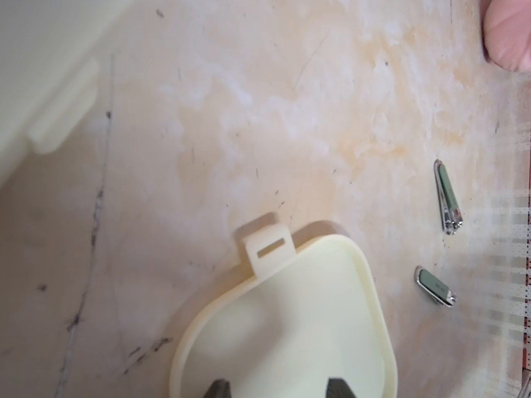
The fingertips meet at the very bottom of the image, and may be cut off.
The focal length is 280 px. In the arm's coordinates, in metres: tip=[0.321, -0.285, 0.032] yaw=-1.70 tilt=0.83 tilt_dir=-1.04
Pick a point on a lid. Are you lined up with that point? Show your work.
Lid: pixel (283, 327)
Where the gripper would land, going straight down: (253, 379)
Error right in the picture ≈ 0.014 m
Error up in the picture ≈ 0.016 m
Picture right, in the arm's axes = (cos(yaw), sin(yaw)) = (cos(-1.70), sin(-1.70)) = (-0.129, -0.992)
Picture up, in the arm's axes = (-sin(yaw), cos(yaw)) = (0.992, -0.129)
Move = error right * picture right + error up * picture up = 0.014 * (-0.129, -0.992) + 0.016 * (0.992, -0.129) = (0.014, -0.016) m
New position = tip + move = (0.321, -0.285) + (0.014, -0.016) = (0.335, -0.301) m
Length of the move = sqrt(0.014^2 + (-0.016)^2) = 0.021 m
Lined up (within 0.02 m)? 0.021 >= 0.02, so no
